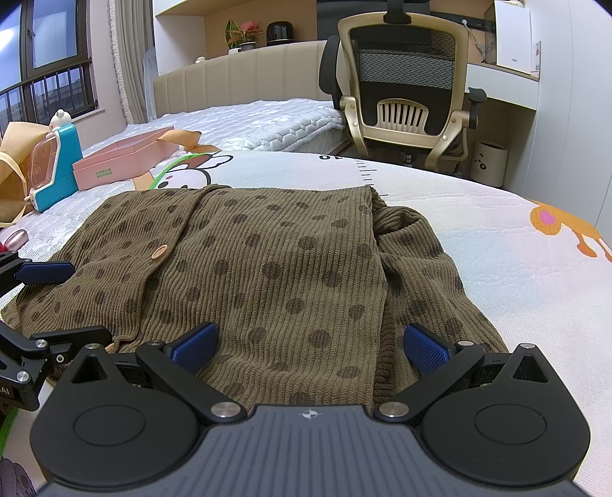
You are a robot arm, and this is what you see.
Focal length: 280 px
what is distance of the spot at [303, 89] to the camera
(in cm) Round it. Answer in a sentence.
Relative to the camera, the spot at [303, 89] sits at a depth of 128 centimeters.
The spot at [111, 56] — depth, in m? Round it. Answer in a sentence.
Along the camera's viewing axis, the spot at [111, 56] is 1.67 meters out.
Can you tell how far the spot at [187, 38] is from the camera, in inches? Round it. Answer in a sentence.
The spot at [187, 38] lies at roughly 64 inches from the camera.
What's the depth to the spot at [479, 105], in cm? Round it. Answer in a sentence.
From where the picture was taken, the spot at [479, 105] is about 80 centimeters away.
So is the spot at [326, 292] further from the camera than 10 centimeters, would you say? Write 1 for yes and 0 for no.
1
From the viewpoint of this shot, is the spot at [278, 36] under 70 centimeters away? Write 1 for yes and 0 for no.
0
